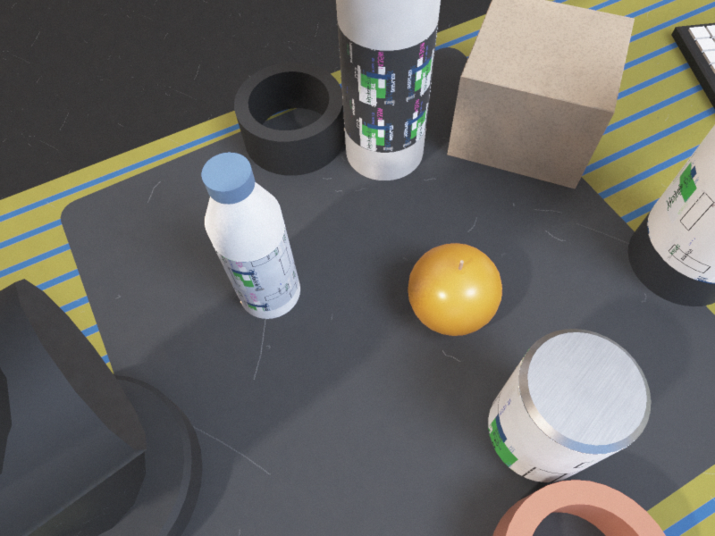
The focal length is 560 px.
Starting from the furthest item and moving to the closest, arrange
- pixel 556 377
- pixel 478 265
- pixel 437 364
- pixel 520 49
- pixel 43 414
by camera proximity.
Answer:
pixel 520 49
pixel 437 364
pixel 478 265
pixel 556 377
pixel 43 414

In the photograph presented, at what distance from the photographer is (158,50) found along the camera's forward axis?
5.113 ft

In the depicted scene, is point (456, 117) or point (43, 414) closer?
point (43, 414)

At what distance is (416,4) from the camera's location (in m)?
0.373

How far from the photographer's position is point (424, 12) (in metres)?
0.383

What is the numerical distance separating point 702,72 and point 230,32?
132.7cm

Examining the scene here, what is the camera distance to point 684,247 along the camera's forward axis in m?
0.412

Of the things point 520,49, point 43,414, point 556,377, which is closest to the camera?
point 43,414

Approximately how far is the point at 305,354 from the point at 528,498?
0.195m

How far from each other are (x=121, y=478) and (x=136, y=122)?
1.269 metres

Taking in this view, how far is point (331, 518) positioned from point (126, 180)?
36.4cm

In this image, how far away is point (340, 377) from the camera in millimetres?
438

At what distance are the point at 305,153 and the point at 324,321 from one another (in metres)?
0.160

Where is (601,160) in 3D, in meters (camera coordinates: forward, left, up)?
(0.537, -0.236, 0.104)

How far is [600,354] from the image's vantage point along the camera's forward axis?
327 millimetres

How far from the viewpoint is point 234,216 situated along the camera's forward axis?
0.351 meters

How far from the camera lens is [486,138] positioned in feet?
1.661

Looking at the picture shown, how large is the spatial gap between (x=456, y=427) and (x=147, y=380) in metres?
0.243

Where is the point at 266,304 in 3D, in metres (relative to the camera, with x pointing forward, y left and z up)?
(0.440, 0.072, -0.029)

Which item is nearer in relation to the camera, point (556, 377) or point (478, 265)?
point (556, 377)

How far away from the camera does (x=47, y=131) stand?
55.90 inches

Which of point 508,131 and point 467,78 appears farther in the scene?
point 508,131

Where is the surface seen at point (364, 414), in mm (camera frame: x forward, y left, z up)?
(424, -5, -111)
